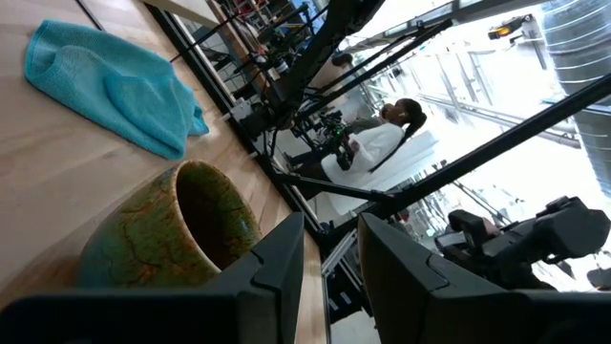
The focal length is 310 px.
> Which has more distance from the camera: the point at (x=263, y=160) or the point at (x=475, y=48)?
the point at (x=475, y=48)
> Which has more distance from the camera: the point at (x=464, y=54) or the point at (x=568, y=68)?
the point at (x=464, y=54)
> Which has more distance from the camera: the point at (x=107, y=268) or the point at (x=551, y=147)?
the point at (x=551, y=147)
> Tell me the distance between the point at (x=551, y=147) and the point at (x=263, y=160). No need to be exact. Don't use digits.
thirteen feet
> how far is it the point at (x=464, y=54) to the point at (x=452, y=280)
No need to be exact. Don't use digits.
seventeen feet
